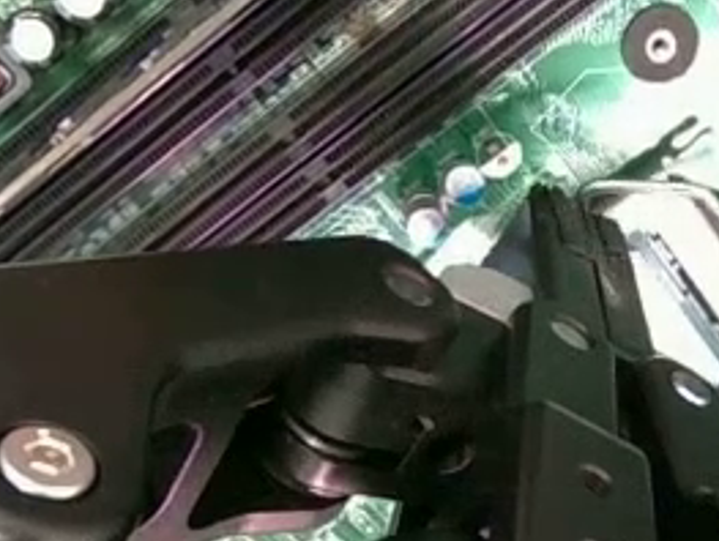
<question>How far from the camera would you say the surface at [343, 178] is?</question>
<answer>The depth at the surface at [343, 178] is 0.165m.</answer>
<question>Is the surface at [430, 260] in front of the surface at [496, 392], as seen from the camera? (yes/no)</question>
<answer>no</answer>
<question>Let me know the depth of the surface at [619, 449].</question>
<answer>The surface at [619, 449] sits 0.098m from the camera.</answer>
